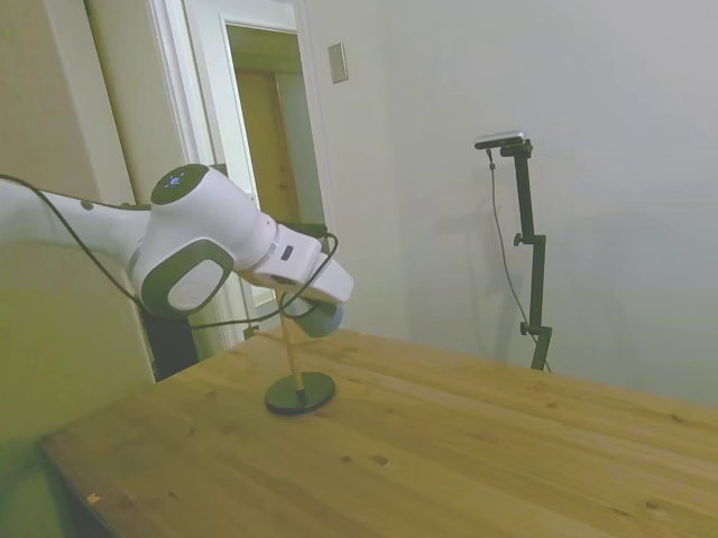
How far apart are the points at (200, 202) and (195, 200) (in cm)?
0.5
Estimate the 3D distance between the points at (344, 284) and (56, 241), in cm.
34.5
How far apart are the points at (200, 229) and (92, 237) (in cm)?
14.8
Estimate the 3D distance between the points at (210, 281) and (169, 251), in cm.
5.5
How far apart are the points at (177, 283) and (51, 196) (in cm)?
17.2
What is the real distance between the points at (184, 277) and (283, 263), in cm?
12.1
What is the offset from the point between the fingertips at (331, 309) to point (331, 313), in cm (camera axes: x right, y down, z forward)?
0.1, 0.4, -1.3
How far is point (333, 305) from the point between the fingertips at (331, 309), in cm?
1.6
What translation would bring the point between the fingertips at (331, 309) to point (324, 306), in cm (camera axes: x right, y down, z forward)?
-0.8, -0.9, -3.8
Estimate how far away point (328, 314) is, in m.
0.731
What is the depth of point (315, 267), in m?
0.572
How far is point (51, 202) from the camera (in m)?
0.485
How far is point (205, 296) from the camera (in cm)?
51.6
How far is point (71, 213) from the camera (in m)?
0.502
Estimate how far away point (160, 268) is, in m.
0.481
